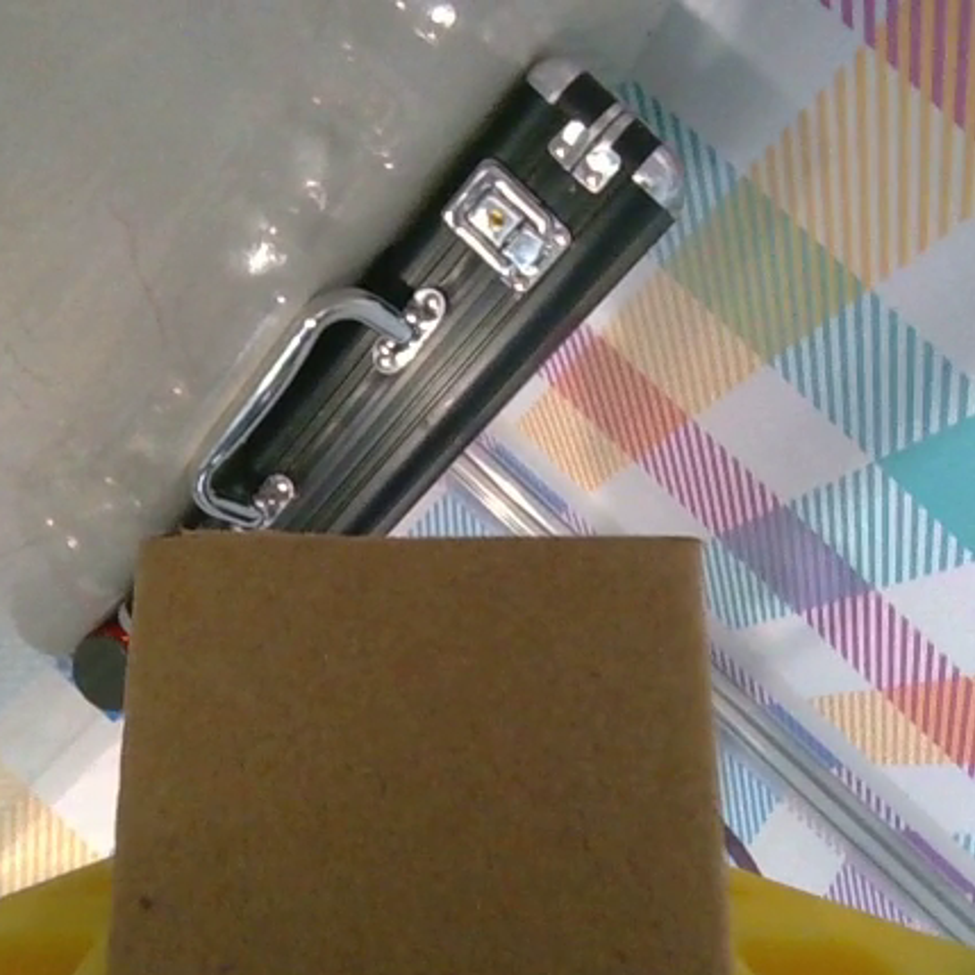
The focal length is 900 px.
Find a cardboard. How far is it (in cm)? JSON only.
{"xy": [423, 857], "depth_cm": 6.0}
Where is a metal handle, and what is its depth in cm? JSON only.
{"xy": [346, 305], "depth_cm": 29.9}
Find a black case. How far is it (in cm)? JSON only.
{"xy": [353, 444], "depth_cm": 34.2}
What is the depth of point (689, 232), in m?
0.501
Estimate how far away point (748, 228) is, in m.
0.474
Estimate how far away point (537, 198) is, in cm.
29.4
